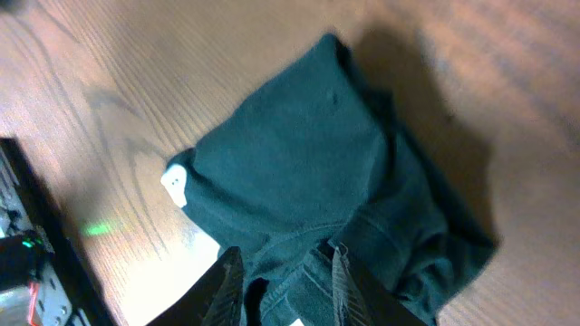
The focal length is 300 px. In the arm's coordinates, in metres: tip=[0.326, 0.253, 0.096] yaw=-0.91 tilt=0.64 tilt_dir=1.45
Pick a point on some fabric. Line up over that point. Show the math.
Fabric: pixel (309, 176)
Going straight down, the gripper lands at: (365, 216)
Gap right in the image ~ -0.022 m
Gap up in the image ~ 0.027 m
Image right, in the arm's axes = (cos(yaw), sin(yaw)) = (cos(-0.91), sin(-0.91)) = (0.614, -0.790)
Image up, in the arm's axes = (-sin(yaw), cos(yaw)) = (0.790, 0.614)
Move = gap right * image right + gap up * image up = -0.022 * (0.614, -0.790) + 0.027 * (0.790, 0.614) = (0.008, 0.034) m
Target = tip + move = (0.326, 0.253) + (0.008, 0.034) = (0.334, 0.287) m
Distance to move = sqrt(0.008**2 + 0.034**2) = 0.035 m
Lined up before the move (within 0.02 m)? 0.035 >= 0.02, so no
